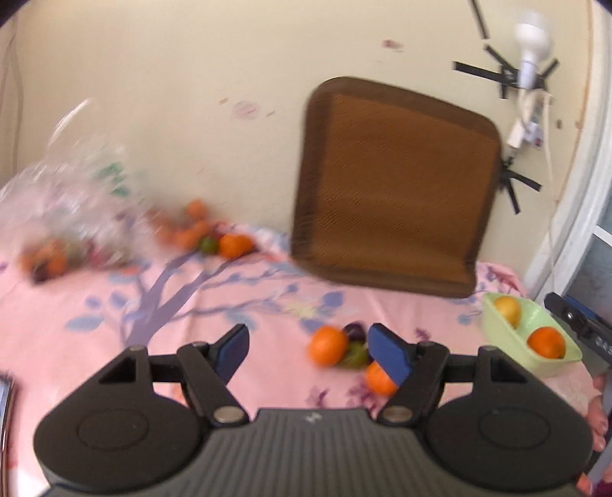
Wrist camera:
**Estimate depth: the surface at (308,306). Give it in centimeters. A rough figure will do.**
Looks like 36 cm.

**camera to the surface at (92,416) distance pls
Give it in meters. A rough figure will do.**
Depth: 0.05 m.

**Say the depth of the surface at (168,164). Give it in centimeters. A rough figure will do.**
That's 41 cm.

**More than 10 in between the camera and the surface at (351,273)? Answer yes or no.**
Yes

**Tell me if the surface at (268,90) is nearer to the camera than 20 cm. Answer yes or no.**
No

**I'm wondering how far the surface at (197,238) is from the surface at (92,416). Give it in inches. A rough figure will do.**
It's about 15 in.

